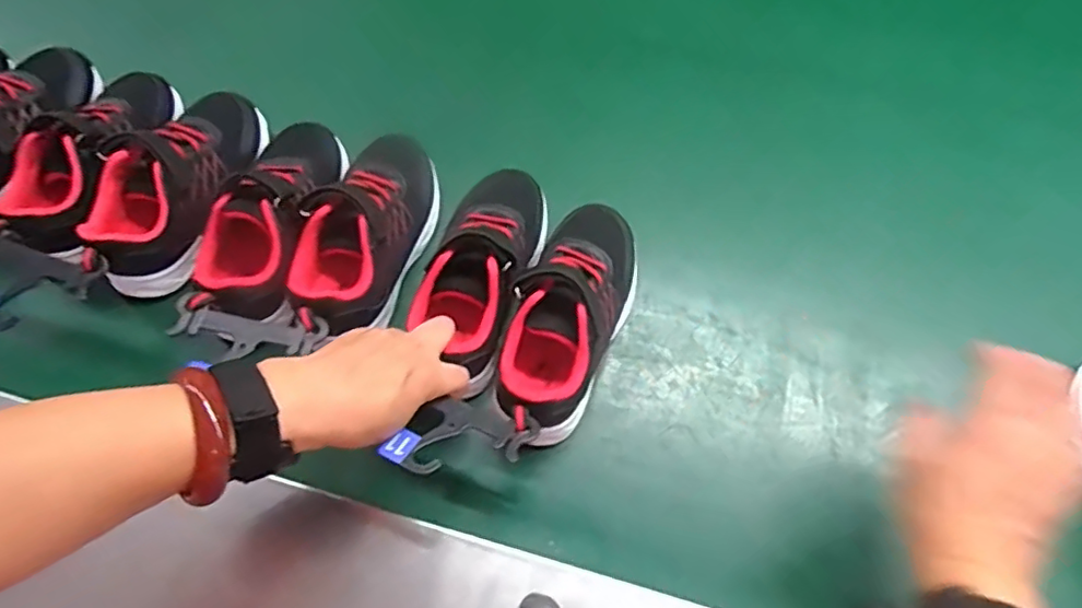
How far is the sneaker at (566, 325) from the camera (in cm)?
47.9
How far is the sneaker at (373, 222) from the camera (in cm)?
50.5
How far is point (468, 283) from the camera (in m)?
0.461
